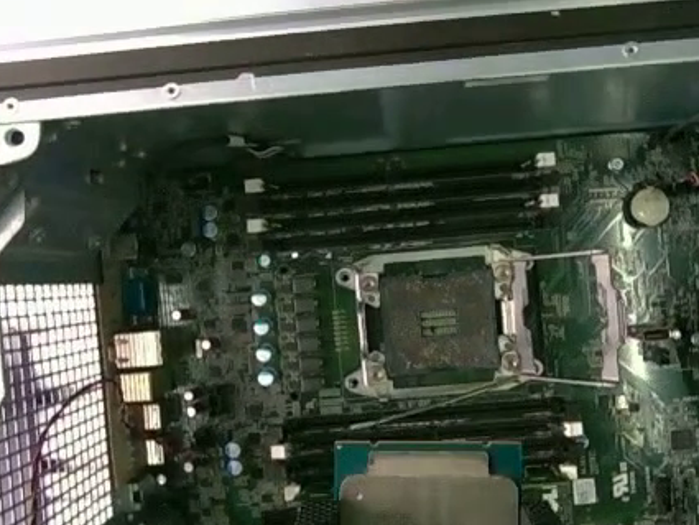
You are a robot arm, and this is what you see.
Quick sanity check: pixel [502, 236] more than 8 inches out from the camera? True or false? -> True
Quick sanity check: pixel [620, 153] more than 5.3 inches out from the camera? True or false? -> True
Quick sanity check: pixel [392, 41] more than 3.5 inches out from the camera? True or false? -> True
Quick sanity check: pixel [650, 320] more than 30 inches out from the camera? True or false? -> False
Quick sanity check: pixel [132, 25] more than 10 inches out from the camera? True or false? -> True
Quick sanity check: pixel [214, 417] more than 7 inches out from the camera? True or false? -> True
